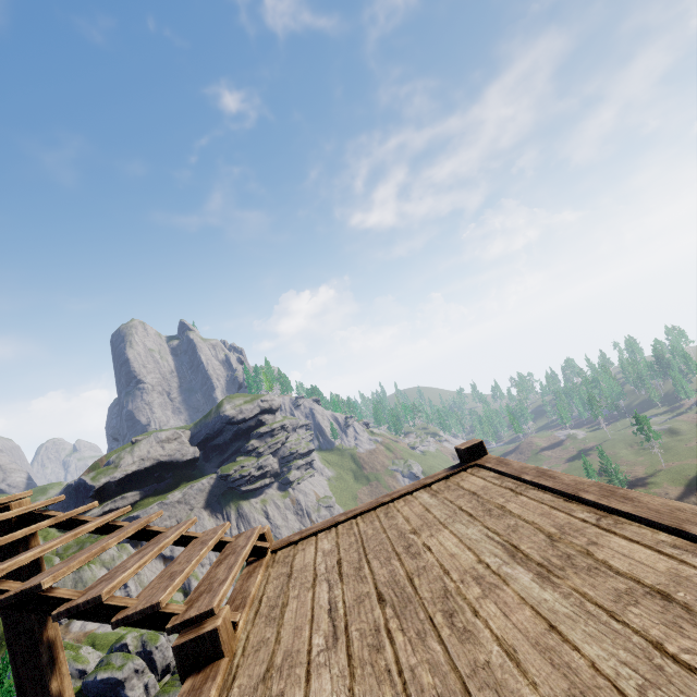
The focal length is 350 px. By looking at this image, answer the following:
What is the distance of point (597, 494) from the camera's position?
2533 millimetres

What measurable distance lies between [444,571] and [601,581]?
0.97 meters

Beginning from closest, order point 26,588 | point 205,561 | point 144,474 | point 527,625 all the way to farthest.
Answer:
1. point 527,625
2. point 26,588
3. point 205,561
4. point 144,474

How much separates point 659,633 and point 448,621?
0.95 meters

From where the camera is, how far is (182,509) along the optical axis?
232 feet

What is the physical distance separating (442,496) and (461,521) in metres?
0.82

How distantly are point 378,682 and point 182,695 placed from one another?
1282 mm

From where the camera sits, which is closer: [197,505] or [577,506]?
[577,506]

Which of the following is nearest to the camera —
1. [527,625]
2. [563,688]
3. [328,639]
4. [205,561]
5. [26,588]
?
[563,688]

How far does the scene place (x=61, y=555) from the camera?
57250 millimetres

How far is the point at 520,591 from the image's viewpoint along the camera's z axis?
194 cm

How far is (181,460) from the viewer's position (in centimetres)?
7456

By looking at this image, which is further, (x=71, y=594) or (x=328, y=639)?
(x=71, y=594)

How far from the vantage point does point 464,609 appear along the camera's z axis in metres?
1.97

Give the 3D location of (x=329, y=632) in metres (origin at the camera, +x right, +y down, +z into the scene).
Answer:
(-0.12, 1.82, 2.23)

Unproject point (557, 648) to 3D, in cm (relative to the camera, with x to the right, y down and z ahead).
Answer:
(91, 131, 152)

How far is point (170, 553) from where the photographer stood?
6494 centimetres

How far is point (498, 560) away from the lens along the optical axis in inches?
90.7

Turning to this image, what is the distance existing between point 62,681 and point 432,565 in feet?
14.0

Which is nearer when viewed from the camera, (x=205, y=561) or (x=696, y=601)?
(x=696, y=601)

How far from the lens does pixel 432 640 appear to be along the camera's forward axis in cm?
183

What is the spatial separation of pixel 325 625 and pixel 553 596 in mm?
1435

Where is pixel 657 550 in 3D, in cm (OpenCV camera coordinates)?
(167, 109, 188)
